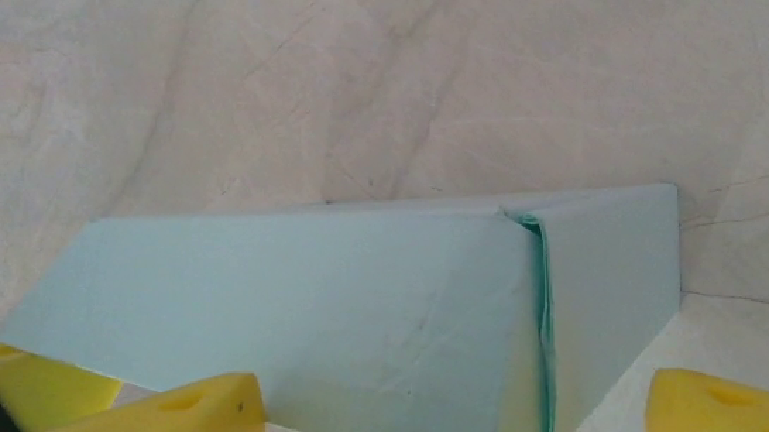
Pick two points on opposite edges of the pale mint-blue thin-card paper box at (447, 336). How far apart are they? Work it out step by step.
Real size ≈ 16.3 cm
Edge pixels: (62, 360), (664, 324)
Apparent size = √((664 − 62)² + (360 − 324)²) = 603 px
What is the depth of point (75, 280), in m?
0.154
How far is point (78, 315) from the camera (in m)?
0.145
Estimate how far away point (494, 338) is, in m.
0.092
